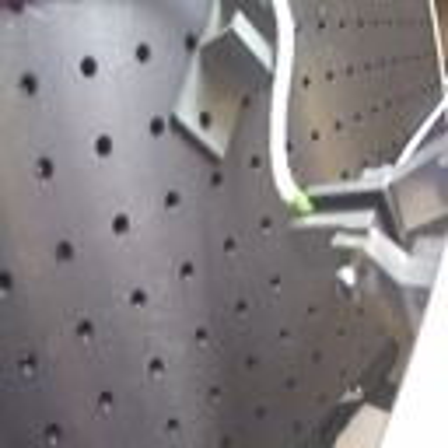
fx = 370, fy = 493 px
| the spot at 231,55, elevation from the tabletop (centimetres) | 2 |
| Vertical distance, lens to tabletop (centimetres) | 14 |
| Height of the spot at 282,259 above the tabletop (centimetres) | 0 |
